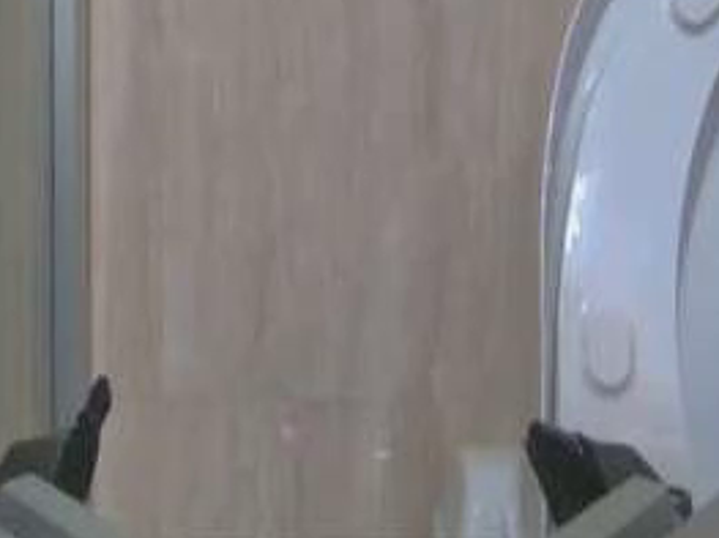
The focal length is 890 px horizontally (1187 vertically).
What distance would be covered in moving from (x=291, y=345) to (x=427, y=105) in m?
0.229

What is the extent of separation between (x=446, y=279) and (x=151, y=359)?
305 millimetres

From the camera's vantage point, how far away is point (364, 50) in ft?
2.937

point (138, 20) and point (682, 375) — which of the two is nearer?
point (682, 375)

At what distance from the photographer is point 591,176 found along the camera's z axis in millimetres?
628

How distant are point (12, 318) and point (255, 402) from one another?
0.247 meters

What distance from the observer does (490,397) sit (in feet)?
3.041

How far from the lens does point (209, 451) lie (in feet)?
2.958

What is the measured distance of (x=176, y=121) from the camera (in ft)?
2.900

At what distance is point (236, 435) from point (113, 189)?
0.225 metres

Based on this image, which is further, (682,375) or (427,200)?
(427,200)

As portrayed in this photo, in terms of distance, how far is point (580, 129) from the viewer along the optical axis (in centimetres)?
63.7

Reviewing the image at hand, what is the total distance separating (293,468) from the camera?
35.79 inches

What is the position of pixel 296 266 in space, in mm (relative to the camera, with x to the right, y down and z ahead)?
(-67, -1, 901)

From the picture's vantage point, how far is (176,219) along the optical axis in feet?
2.917

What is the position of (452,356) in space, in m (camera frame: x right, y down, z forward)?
(0.090, 0.067, 0.921)

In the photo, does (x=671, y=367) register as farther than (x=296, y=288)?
No

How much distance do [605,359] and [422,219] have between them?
0.333 metres

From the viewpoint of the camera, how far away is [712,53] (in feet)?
2.120

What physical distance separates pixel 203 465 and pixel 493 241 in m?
0.339

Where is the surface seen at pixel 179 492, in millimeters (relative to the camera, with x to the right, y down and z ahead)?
(-186, 171, 900)
